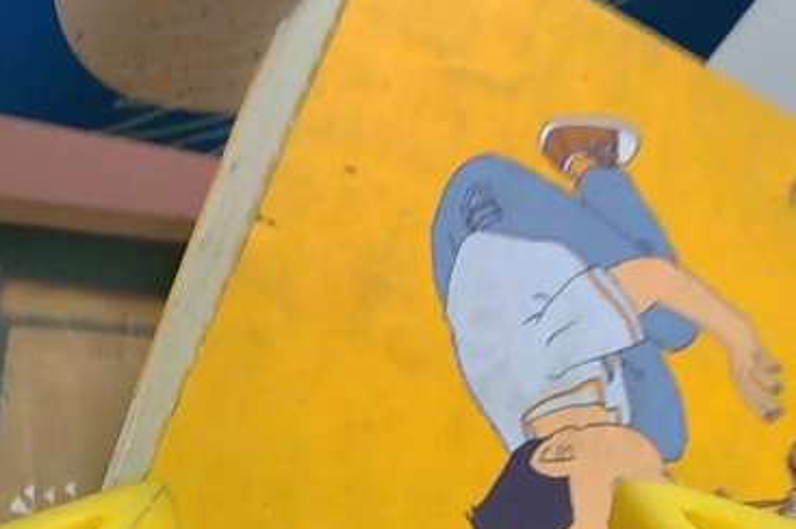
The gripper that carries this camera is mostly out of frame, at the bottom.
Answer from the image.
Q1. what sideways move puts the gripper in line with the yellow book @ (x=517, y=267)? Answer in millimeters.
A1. 22 millimeters to the right.

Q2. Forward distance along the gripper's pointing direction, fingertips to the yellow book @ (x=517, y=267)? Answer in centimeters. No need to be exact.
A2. 6 centimeters forward.

